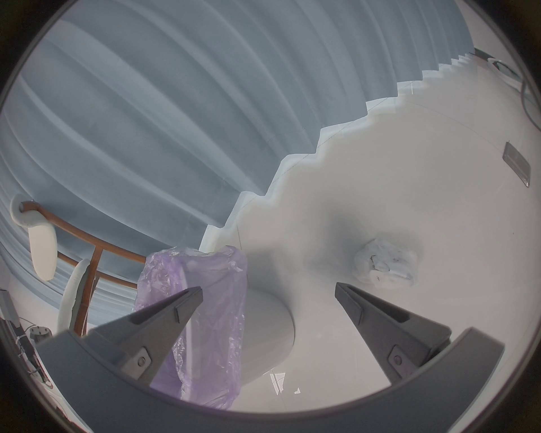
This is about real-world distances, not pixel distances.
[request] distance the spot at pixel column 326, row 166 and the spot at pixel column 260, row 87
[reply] Estimated: 0.286 m.
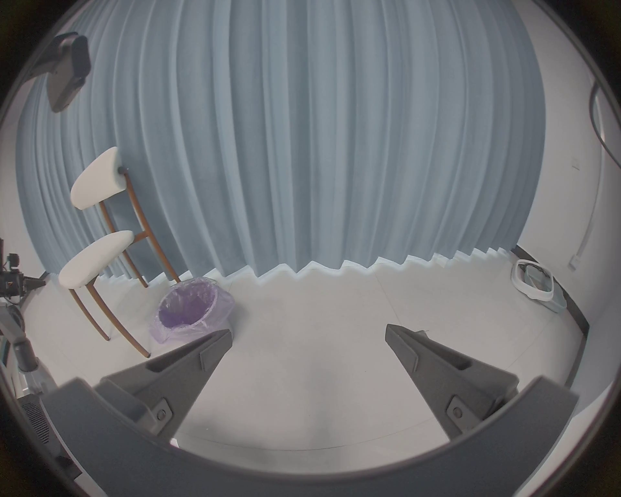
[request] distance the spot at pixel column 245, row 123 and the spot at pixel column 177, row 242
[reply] Estimated: 0.643 m.
